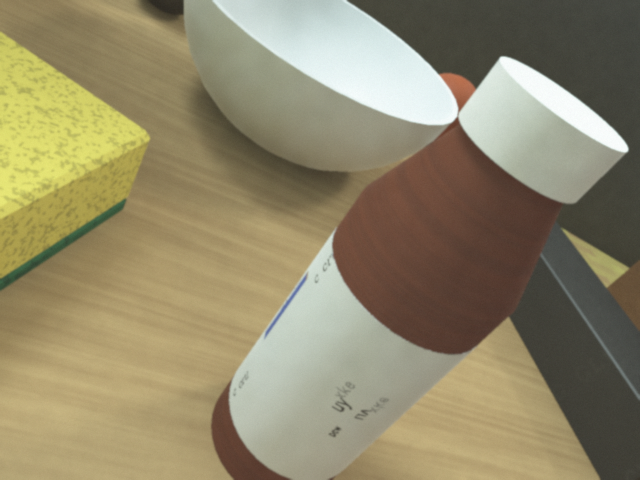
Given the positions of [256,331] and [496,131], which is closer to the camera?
[496,131]

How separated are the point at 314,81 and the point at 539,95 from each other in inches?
5.89

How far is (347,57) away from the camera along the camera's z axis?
0.378 m

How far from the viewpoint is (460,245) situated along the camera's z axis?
106 mm

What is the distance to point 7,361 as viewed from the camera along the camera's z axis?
15.2 centimetres

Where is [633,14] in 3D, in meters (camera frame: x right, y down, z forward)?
(1.337, -0.962, 2.311)

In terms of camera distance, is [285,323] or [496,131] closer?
[496,131]

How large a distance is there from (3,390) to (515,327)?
0.815 feet

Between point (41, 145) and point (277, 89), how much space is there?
109mm

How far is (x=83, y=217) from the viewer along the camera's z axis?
0.186 metres

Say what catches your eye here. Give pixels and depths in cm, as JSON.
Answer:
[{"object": "bowl", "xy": [306, 102], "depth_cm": 24.2}]

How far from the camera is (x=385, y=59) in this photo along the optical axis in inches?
14.63

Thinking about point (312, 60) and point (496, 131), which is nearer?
point (496, 131)

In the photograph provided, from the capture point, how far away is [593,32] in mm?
2372

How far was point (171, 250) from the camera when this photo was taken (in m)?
0.214

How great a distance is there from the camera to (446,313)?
0.363 feet

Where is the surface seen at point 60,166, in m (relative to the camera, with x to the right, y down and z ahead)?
(-0.077, -0.022, 0.162)

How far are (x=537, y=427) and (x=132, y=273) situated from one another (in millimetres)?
190
